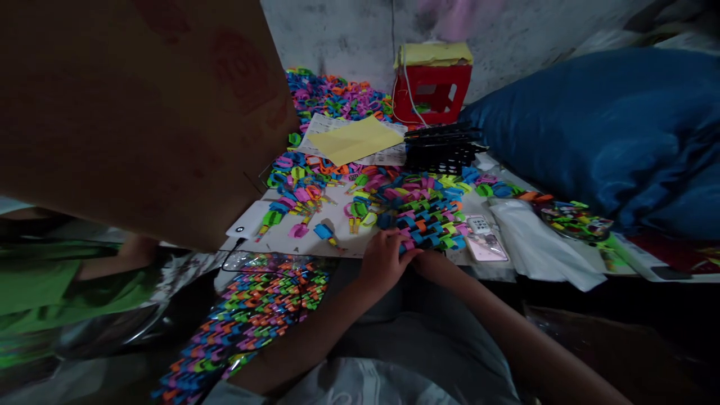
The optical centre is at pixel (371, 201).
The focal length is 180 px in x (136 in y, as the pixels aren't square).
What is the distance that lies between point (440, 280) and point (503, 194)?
45.8cm

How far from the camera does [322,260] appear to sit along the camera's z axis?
716 mm

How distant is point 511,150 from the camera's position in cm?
59.1

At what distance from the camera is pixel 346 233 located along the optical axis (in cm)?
46.9

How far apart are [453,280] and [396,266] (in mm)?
91

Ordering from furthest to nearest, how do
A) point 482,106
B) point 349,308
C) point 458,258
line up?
point 482,106 → point 458,258 → point 349,308

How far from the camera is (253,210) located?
0.49m

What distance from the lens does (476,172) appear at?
0.62 metres

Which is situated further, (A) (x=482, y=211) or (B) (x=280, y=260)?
(B) (x=280, y=260)

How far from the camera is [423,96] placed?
1.04 metres

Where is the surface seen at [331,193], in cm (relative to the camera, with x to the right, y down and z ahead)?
(-13.0, -3.4, 57.7)

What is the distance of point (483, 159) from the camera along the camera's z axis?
63.2 cm

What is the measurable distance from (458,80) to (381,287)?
920 millimetres

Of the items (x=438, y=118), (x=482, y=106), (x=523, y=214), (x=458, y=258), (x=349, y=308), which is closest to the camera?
(x=349, y=308)

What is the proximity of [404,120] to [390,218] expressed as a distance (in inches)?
25.47

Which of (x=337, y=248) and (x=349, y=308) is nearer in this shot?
(x=349, y=308)

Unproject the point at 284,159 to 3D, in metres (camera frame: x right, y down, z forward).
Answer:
(-0.287, -0.184, 0.586)

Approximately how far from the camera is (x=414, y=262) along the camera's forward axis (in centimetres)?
35.7

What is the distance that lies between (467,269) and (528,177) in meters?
0.46

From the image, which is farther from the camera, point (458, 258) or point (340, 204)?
point (340, 204)

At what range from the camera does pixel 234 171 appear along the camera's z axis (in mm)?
428

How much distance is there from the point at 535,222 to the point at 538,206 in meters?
0.11

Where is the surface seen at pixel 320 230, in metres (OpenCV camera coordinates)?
(-0.127, 0.097, 0.446)
